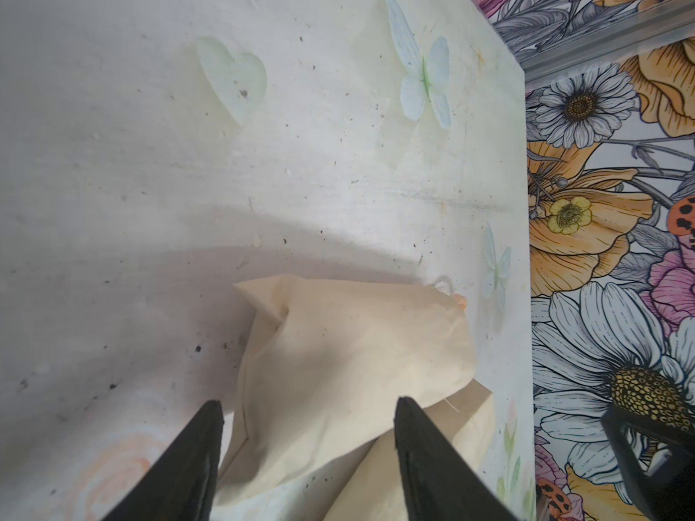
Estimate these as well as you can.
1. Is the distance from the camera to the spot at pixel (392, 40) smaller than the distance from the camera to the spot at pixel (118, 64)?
No.
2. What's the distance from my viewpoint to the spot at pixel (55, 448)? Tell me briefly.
About 3.2 inches.
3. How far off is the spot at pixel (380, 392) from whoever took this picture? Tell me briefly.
5.0 inches, roughly.
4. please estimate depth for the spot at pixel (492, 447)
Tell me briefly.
Its depth is about 14.9 inches.
